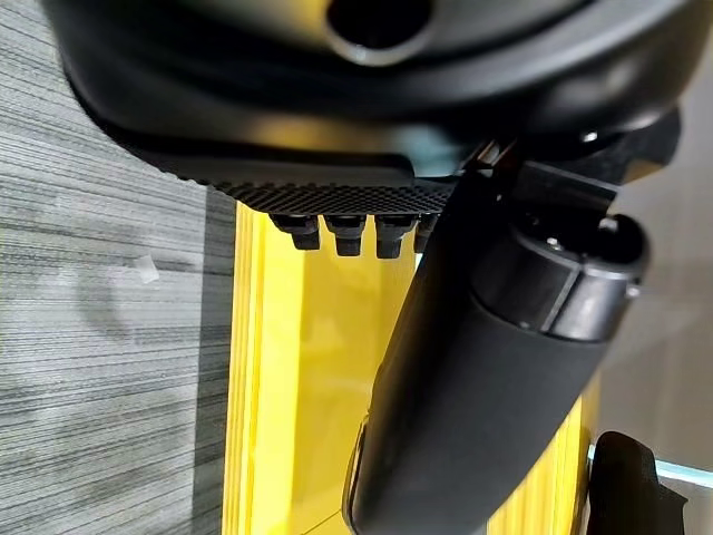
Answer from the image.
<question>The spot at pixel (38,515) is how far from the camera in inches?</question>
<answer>roughly 17.7 inches</answer>
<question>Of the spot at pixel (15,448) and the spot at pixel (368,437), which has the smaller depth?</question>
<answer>the spot at pixel (368,437)</answer>
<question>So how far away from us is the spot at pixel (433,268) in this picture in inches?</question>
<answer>roughly 3.1 inches</answer>
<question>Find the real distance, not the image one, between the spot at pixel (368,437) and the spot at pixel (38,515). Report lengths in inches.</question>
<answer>roughly 24.7 inches</answer>
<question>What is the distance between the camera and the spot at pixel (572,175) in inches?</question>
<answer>roughly 2.5 inches</answer>
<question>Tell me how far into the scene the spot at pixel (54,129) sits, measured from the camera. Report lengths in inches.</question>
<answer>roughly 17.2 inches</answer>
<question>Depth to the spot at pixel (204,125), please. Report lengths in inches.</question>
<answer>roughly 2.2 inches</answer>
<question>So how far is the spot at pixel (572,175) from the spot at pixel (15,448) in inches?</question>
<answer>roughly 26.0 inches</answer>
